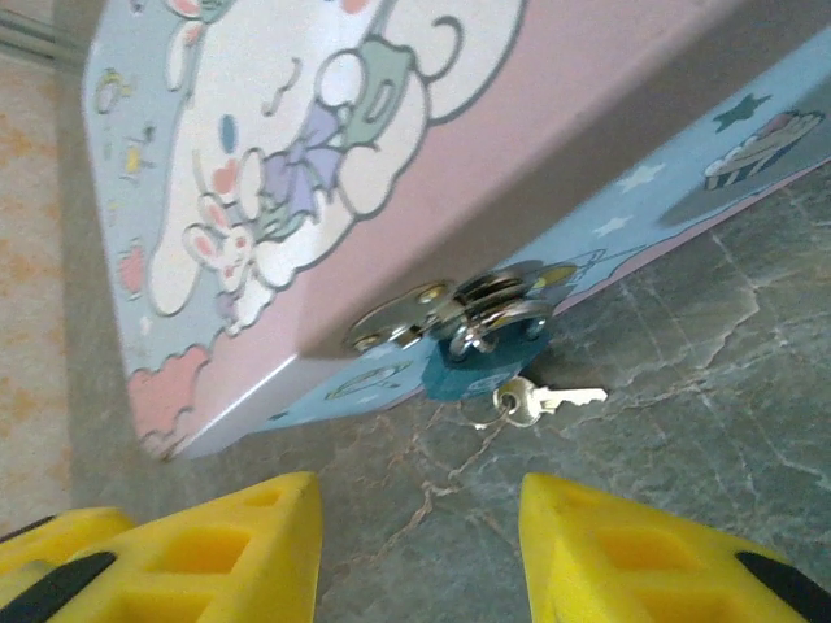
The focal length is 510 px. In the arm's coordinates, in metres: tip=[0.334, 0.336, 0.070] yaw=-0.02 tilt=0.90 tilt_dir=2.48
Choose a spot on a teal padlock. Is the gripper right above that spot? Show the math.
Teal padlock: pixel (477, 369)
Going straight down, the gripper lands at: (562, 450)
Error right in the image ~ -0.001 m
Error up in the image ~ 0.023 m
Image right, in the arm's axes = (cos(yaw), sin(yaw)) = (cos(-0.02), sin(-0.02)) = (1.000, -0.020)
Image up, in the arm's axes = (-sin(yaw), cos(yaw)) = (0.020, 1.000)
Move = error right * image right + error up * image up = -0.001 * (1.000, -0.020) + 0.023 * (0.020, 1.000) = (-0.001, 0.023) m
New position = tip + move = (0.334, 0.336) + (-0.001, 0.023) = (0.333, 0.359) m
Distance to move = sqrt((-0.001)**2 + 0.023**2) = 0.023 m
Lined up (within 0.02 m)? 0.023 >= 0.02, so no
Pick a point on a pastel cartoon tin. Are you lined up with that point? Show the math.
Pastel cartoon tin: pixel (390, 143)
Going straight down, the gripper lands at: (562, 450)
Error right in the image ~ 0.018 m (as if seen from straight overhead; perspective puts the point's pixel left of the landing spot)
Error up in the image ~ 0.055 m
Image right, in the arm's axes = (cos(yaw), sin(yaw)) = (cos(-0.02), sin(-0.02)) = (1.000, -0.020)
Image up, in the arm's axes = (-sin(yaw), cos(yaw)) = (0.020, 1.000)
Move = error right * image right + error up * image up = 0.018 * (1.000, -0.020) + 0.055 * (0.020, 1.000) = (0.019, 0.055) m
New position = tip + move = (0.334, 0.336) + (0.019, 0.055) = (0.353, 0.391) m
Distance to move = sqrt(0.019**2 + 0.055**2) = 0.058 m
Lined up (within 0.02 m)? 0.058 >= 0.02, so no
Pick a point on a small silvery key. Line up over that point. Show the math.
Small silvery key: pixel (543, 400)
Going straight down, the gripper lands at: (562, 450)
Error right in the image ~ -0.004 m
Error up in the image ~ 0.013 m
Image right, in the arm's axes = (cos(yaw), sin(yaw)) = (cos(-0.02), sin(-0.02)) = (1.000, -0.020)
Image up, in the arm's axes = (-sin(yaw), cos(yaw)) = (0.020, 1.000)
Move = error right * image right + error up * image up = -0.004 * (1.000, -0.020) + 0.013 * (0.020, 1.000) = (-0.004, 0.013) m
New position = tip + move = (0.334, 0.336) + (-0.004, 0.013) = (0.330, 0.349) m
Distance to move = sqrt((-0.004)**2 + 0.013**2) = 0.014 m
Lined up before the move (within 0.02 m)? 0.014 < 0.02, so yes
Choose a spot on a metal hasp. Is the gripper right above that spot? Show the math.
Metal hasp: pixel (422, 312)
Going straight down, the gripper lands at: (562, 450)
Error right in the image ~ 0.009 m (as if seen from straight overhead; perspective puts the point's pixel left of the landing spot)
Error up in the image ~ 0.034 m
Image right, in the arm's axes = (cos(yaw), sin(yaw)) = (cos(-0.02), sin(-0.02)) = (1.000, -0.020)
Image up, in the arm's axes = (-sin(yaw), cos(yaw)) = (0.020, 1.000)
Move = error right * image right + error up * image up = 0.009 * (1.000, -0.020) + 0.034 * (0.020, 1.000) = (0.010, 0.034) m
New position = tip + move = (0.334, 0.336) + (0.010, 0.034) = (0.344, 0.370) m
Distance to move = sqrt(0.010**2 + 0.034**2) = 0.035 m
Lined up (within 0.02 m)? 0.035 >= 0.02, so no
